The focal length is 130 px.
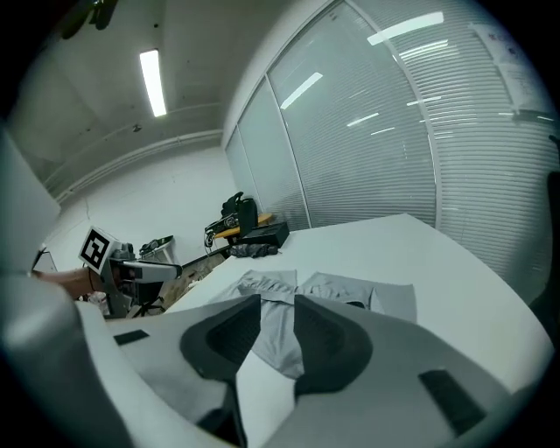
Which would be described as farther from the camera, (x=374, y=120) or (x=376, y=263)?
(x=374, y=120)

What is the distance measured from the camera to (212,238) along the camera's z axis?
1.50 metres

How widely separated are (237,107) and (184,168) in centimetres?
179.5

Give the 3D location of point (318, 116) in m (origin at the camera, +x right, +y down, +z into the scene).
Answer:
(0.298, -0.864, 0.836)

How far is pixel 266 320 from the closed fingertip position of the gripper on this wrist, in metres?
0.22

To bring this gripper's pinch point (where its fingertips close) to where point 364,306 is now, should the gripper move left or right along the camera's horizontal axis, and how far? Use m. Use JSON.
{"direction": "right", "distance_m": 0.171}

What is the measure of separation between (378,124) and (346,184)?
1.492 feet

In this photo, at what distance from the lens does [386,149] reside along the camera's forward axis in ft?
1.92

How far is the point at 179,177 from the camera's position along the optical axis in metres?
2.43

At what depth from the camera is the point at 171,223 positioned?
2.44 m

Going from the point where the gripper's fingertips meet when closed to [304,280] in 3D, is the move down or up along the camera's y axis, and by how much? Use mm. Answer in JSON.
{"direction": "down", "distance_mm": 102}

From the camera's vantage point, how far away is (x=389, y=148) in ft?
1.86

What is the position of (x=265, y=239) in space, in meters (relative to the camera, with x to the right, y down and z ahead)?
(-0.070, 0.058, 0.639)

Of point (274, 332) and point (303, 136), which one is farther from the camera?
point (303, 136)

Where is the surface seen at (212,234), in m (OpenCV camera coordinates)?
(-0.829, 0.082, 1.520)

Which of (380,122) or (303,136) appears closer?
(380,122)

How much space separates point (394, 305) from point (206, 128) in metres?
3.83

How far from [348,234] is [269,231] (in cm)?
38.3

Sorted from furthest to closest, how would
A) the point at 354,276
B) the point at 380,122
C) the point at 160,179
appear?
the point at 160,179, the point at 380,122, the point at 354,276

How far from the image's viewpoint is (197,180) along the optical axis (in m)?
2.62

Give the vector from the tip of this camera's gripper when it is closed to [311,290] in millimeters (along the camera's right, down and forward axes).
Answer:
(85, 106, 202)

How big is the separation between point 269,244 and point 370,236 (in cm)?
44.5

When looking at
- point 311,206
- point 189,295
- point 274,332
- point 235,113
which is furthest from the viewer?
point 235,113

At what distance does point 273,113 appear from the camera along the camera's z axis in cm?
116.9

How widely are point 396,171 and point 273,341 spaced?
0.96m

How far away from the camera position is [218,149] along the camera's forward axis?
8.945ft

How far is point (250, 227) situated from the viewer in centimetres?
103.4
